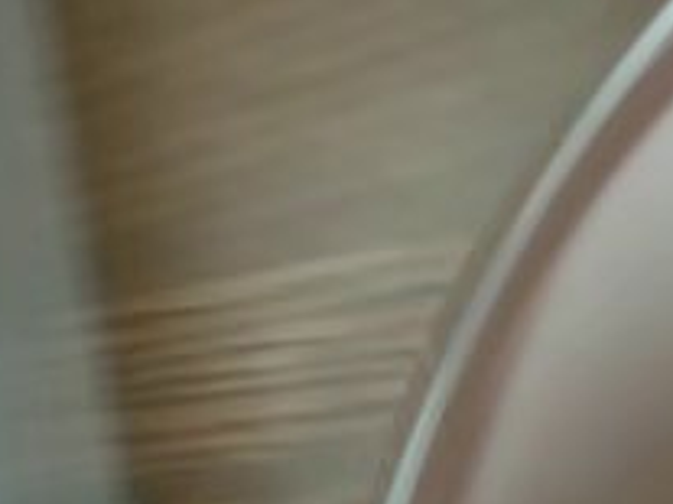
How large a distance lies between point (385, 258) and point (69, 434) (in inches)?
4.38

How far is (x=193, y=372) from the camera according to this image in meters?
0.32

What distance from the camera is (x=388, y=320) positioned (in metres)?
0.31

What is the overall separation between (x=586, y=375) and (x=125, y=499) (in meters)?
0.24

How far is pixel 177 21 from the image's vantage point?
32.2cm

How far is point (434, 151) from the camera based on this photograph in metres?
0.31

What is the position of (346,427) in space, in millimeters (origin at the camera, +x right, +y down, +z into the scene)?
(3, 52, 308)

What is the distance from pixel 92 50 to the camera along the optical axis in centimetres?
32.6

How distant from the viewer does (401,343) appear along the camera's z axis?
12.04 inches

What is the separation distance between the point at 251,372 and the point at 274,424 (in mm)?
17

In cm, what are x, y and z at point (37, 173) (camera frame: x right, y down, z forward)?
(-9.2, -2.4, 32.7)

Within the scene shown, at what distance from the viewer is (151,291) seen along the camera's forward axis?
0.32m

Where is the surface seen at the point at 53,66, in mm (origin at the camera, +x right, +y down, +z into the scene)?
(-87, -57, 328)

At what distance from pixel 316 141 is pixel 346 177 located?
0.045ft

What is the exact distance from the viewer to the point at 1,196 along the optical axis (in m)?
0.33

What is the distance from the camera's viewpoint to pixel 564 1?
0.992 feet
